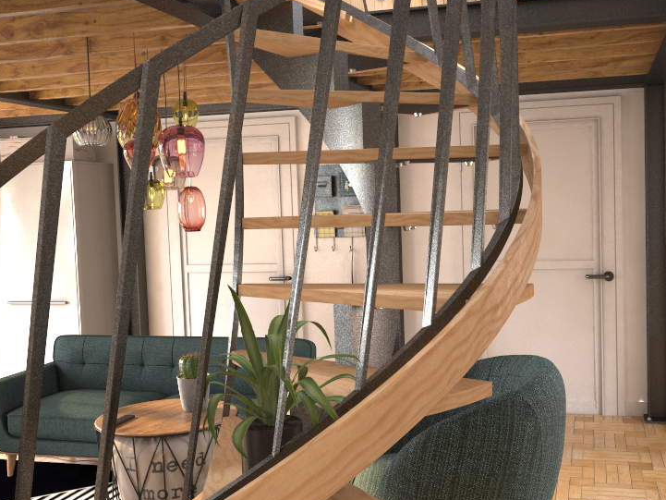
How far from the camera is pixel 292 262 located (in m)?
6.55

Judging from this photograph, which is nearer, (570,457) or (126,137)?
(126,137)

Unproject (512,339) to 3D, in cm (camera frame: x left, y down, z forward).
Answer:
(-134, 67, 608)

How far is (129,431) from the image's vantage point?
3.75m

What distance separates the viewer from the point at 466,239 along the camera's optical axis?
20.1 feet

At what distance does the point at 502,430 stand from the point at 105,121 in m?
2.45

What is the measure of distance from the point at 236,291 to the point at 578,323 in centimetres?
376

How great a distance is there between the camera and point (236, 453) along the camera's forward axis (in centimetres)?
242

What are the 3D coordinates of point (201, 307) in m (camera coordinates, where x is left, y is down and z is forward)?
(1.08, 0.48, 6.84)

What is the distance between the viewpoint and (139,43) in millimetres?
4001

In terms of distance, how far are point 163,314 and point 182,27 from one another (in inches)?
150

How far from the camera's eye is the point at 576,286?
5.91m

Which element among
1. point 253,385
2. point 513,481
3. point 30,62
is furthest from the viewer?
point 30,62

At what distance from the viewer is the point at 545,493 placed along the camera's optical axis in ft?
9.77

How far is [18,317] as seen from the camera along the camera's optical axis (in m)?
6.71

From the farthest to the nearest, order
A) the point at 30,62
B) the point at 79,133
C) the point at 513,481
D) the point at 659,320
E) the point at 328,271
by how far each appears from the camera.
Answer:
1. the point at 328,271
2. the point at 659,320
3. the point at 30,62
4. the point at 79,133
5. the point at 513,481

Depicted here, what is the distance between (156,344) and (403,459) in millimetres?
2827

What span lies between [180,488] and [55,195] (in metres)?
2.22

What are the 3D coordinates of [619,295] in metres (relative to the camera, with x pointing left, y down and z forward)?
(-2.06, 0.33, 5.80)

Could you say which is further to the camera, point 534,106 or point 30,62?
point 534,106

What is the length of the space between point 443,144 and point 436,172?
7 centimetres

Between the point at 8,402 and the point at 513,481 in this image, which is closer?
the point at 513,481

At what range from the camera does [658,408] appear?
5715 mm
